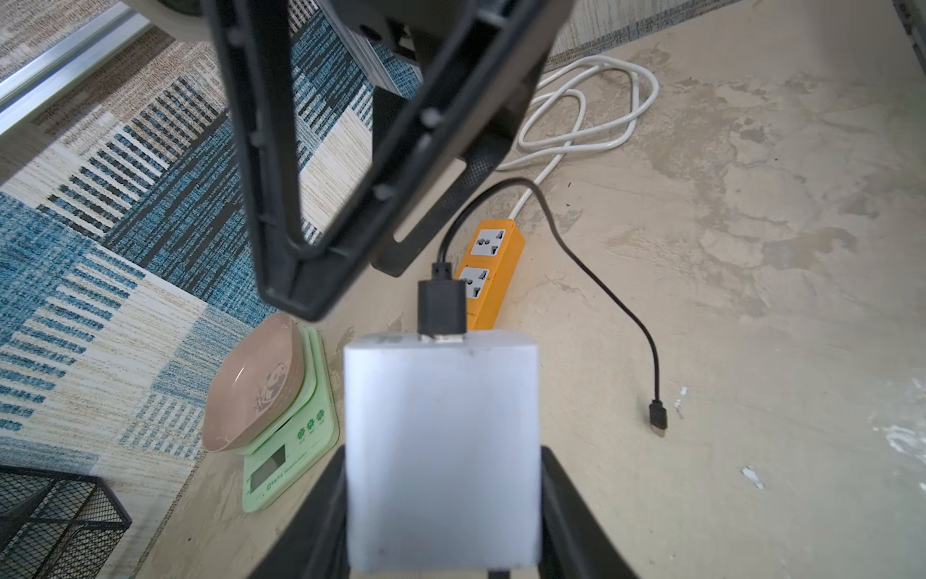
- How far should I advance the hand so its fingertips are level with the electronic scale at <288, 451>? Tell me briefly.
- It's 18.2 centimeters.
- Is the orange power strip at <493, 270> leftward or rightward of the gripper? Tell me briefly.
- Right, no doubt.
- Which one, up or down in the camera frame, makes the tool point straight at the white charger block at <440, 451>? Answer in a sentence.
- Go up to aim at the white charger block at <440, 451>.
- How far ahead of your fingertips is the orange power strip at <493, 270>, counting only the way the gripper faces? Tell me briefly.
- 24.1 centimeters more.
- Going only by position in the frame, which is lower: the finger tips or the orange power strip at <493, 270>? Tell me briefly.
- In the frame, the finger tips appear lower than the orange power strip at <493, 270>.
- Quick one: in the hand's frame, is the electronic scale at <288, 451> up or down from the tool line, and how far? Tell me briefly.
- Shift 23.7 centimeters down.
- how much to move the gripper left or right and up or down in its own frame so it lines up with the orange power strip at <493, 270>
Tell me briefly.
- Go 4.7 centimeters to the right and 5.5 centimeters down.
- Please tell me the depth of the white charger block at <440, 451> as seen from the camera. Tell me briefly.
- About 6.8 centimeters from the camera.
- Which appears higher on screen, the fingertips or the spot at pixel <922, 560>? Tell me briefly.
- The fingertips are higher in the image.
